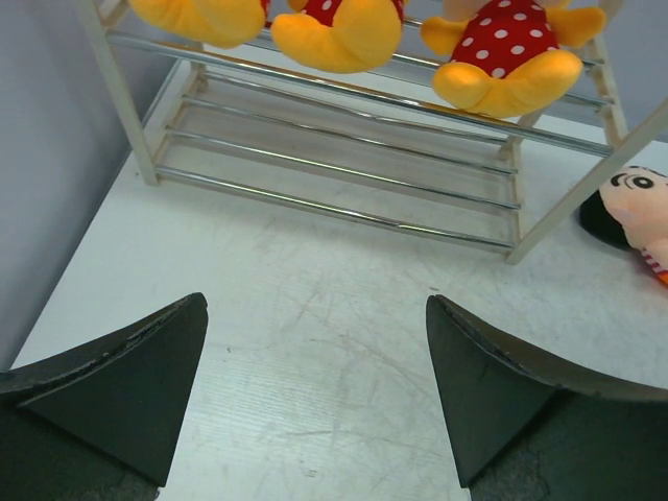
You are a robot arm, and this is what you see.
In a horizontally flipped print of this photo, which half, left or right, should you tell a friend to check for the red dotted dress located at <508, 31>?
left

If the yellow-orange toy located at <221, 23> stays put and the red dotted dress located at <508, 31> is nudged sideways toward it, is the red dotted dress located at <508, 31> nudged right or left?
left

Stitching this image onto the left end of a panorama, would the yellow-orange toy located at <221, 23> sit nearer the stitch line than the far edge?
no

